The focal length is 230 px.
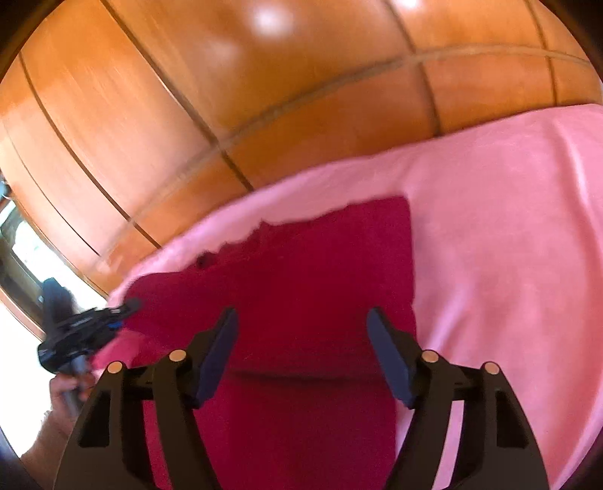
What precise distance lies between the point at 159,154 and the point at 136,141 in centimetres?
7.1

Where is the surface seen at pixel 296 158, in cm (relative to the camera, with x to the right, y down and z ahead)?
(-1.1, -19.3, 43.8)

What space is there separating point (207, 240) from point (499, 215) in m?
0.51

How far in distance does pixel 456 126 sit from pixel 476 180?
244mm

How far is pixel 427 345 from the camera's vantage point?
145mm

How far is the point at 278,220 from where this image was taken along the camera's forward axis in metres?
0.38

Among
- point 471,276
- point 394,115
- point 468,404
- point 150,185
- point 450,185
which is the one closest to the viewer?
point 468,404

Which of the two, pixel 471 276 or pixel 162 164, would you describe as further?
pixel 162 164

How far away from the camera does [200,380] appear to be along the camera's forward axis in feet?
0.22

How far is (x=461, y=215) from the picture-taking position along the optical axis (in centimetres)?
19.6

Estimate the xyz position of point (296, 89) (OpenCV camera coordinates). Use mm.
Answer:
(-10, -284, 328)

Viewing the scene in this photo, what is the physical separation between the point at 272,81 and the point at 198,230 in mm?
371

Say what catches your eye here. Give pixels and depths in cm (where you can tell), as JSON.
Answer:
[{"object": "glossy wooden panelled wall", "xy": [264, 94], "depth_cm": 33.4}, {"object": "pink sheet", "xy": [508, 226]}, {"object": "garment", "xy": [301, 271]}]

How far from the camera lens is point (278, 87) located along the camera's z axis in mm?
325

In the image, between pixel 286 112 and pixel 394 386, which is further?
pixel 286 112

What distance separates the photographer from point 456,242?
18.3 centimetres

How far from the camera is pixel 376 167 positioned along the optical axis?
33.6 cm

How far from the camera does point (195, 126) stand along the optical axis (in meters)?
0.37
